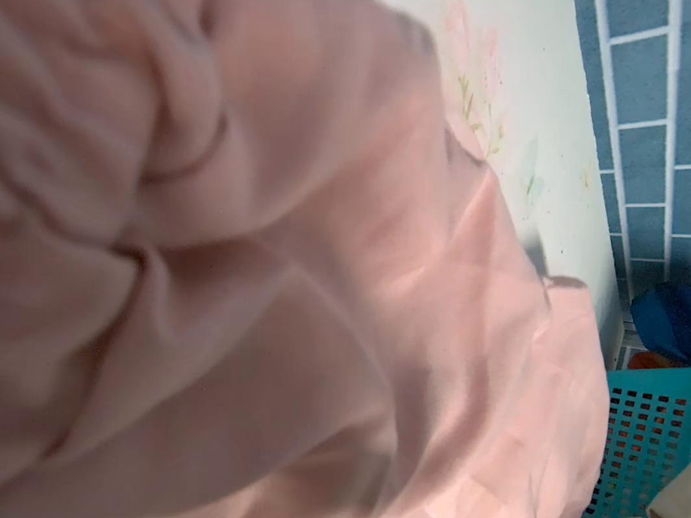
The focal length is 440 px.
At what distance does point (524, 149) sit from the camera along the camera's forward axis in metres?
0.294

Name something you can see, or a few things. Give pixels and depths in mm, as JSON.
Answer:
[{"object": "teal perforated basket", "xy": [645, 450], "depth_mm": 471}]

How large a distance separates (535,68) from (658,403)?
1.245 ft

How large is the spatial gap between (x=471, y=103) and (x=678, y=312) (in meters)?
0.508

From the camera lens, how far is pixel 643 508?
448 mm

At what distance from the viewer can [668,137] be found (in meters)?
0.440

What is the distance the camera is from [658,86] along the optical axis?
398 millimetres

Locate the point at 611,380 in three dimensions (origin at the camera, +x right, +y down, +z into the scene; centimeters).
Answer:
(30.2, 13.5, 52.5)

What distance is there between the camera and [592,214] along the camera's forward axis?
465 millimetres

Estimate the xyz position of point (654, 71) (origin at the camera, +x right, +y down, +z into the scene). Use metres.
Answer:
(0.230, -0.127, 0.386)

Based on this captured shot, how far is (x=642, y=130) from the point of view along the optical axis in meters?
0.441

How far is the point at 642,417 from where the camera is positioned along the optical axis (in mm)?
490

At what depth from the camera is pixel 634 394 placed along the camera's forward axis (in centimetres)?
50.4

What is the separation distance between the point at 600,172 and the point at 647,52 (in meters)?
0.146
